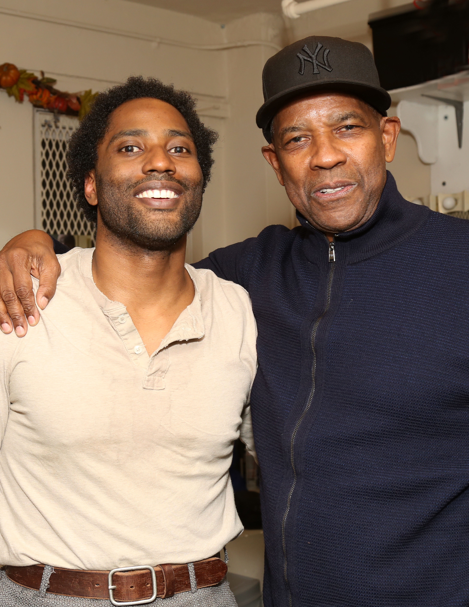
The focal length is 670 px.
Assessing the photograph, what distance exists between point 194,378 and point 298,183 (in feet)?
1.64

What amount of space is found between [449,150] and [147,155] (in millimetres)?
1738

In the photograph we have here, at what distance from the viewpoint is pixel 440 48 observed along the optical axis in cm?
249

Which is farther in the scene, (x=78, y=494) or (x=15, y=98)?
(x=15, y=98)

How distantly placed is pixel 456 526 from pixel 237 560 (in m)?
1.60

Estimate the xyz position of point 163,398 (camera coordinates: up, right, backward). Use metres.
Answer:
(-0.20, -0.15, -1.37)

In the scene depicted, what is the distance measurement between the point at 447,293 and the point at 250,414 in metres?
0.56

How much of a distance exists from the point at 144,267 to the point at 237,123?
2542mm

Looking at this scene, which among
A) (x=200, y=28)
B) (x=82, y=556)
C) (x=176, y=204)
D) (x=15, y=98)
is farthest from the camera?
(x=200, y=28)

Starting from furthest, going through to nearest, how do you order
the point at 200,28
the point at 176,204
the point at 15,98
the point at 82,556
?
the point at 200,28 → the point at 15,98 → the point at 176,204 → the point at 82,556

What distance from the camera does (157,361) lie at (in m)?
1.39

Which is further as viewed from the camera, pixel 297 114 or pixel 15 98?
pixel 15 98

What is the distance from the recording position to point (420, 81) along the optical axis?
255cm

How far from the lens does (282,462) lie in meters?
1.41

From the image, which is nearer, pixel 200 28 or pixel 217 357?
pixel 217 357

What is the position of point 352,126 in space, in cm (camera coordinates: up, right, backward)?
(39, 26, -149)

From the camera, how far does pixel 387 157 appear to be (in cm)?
159

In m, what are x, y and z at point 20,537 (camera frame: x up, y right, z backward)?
(-0.46, -0.42, -1.31)

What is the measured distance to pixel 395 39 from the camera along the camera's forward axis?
2.67 m

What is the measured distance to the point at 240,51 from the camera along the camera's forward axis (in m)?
3.84

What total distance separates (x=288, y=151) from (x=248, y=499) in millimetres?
2097

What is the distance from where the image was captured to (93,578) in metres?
1.29

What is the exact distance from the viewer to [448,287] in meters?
1.35
